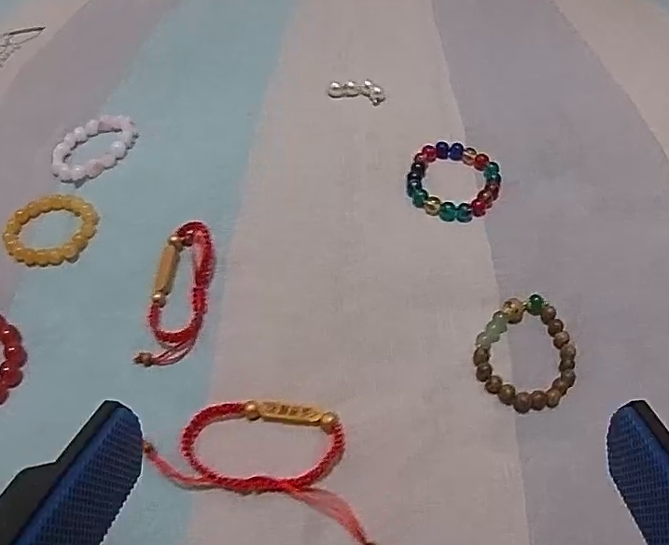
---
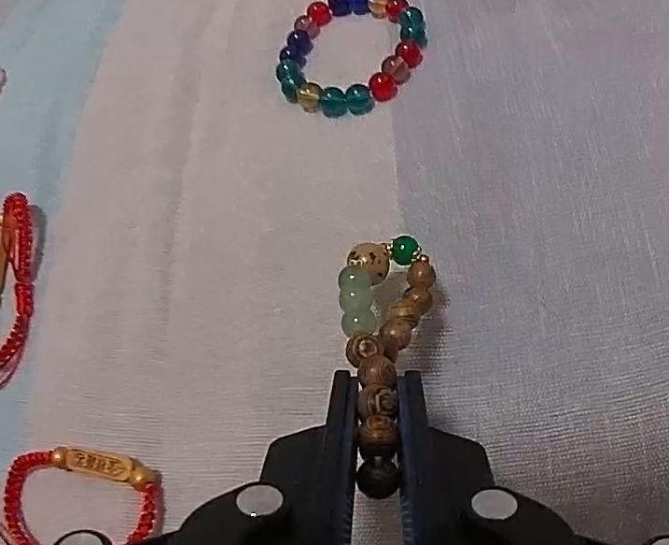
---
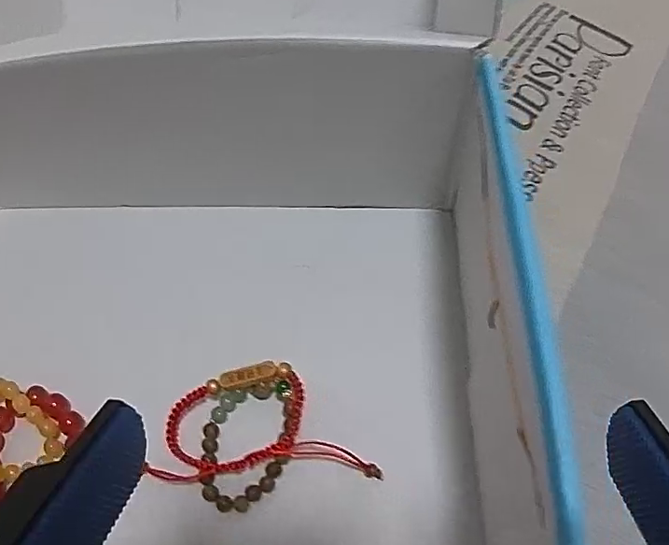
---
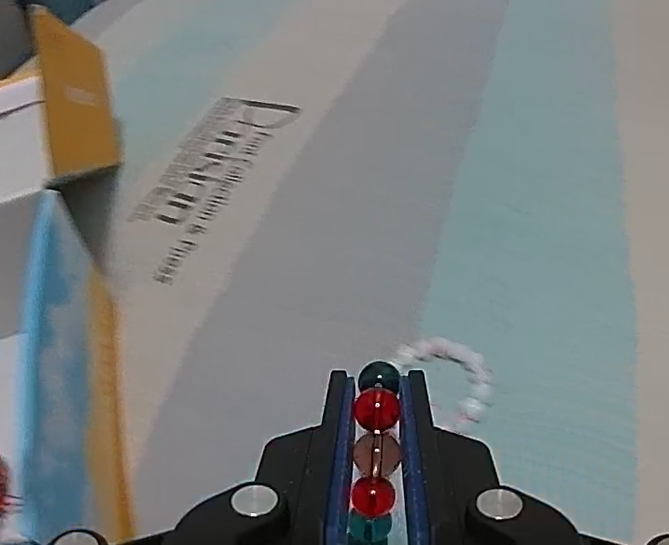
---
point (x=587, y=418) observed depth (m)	0.315
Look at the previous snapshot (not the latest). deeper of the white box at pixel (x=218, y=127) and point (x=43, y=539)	white box at pixel (x=218, y=127)
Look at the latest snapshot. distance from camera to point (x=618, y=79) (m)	0.560
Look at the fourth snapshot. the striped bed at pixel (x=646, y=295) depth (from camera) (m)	0.369
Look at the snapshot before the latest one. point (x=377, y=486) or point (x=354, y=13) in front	point (x=377, y=486)
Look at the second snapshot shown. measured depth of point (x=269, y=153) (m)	0.210
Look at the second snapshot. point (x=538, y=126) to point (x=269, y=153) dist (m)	0.097
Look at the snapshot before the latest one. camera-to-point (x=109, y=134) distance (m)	0.303
